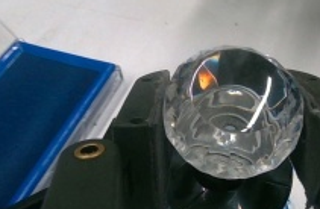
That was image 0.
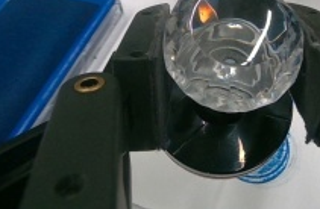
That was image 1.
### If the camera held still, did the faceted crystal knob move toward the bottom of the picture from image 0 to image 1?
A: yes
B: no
B: no

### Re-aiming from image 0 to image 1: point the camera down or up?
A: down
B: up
A: down

